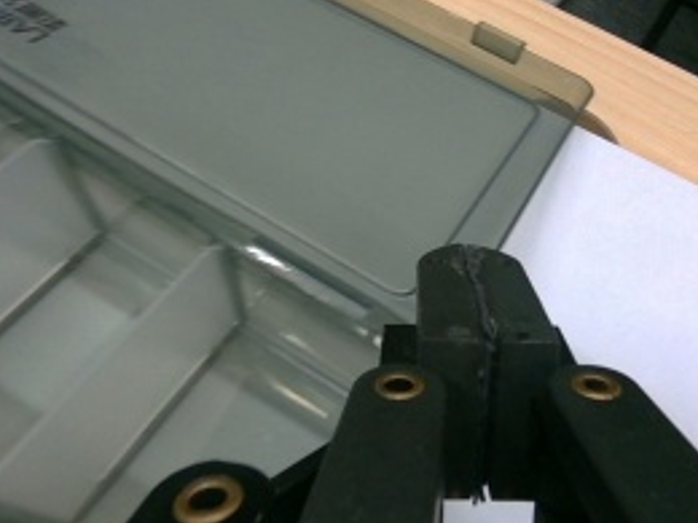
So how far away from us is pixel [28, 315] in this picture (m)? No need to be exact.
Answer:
~0.16 m
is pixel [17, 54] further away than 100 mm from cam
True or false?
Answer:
True
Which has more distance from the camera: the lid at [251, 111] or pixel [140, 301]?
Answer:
The lid at [251, 111]
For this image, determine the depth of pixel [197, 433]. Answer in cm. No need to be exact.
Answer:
~15 cm
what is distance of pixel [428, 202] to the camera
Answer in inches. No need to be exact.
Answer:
~7 in
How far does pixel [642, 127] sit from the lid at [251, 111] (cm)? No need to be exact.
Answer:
~17 cm
